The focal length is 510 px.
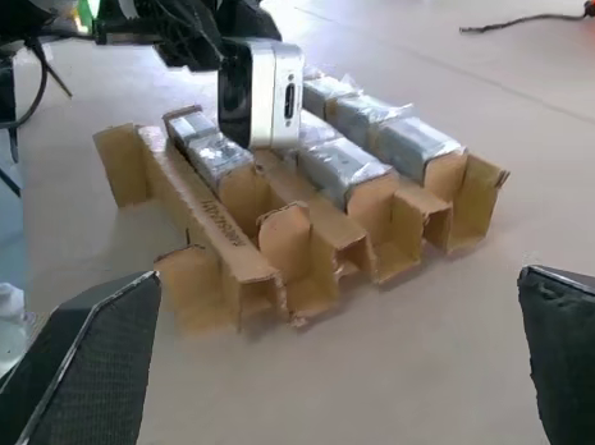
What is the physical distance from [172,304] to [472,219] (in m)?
0.156

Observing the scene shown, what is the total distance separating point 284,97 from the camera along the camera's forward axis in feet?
0.702

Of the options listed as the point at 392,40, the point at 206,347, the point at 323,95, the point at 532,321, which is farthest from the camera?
the point at 392,40

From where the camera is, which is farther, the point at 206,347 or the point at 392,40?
the point at 392,40

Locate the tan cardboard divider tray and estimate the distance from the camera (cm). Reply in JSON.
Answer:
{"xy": [273, 244], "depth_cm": 22.5}

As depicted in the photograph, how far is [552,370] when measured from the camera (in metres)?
0.085

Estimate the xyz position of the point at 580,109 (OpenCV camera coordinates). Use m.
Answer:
(0.211, -0.084, 0.382)

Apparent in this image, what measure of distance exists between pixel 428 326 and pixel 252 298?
0.079 m

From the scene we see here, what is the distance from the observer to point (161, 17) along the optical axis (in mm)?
250

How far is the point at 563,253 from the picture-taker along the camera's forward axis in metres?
0.248

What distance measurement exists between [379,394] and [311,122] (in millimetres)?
163

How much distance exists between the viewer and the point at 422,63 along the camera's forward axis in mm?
493

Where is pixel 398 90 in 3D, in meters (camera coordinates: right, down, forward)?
(0.087, -0.114, 0.444)

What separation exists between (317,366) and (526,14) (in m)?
0.556

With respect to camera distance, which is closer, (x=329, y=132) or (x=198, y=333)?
(x=198, y=333)

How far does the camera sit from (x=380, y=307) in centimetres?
22.9

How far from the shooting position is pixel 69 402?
0.061 m

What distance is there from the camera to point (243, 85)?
8.43 inches
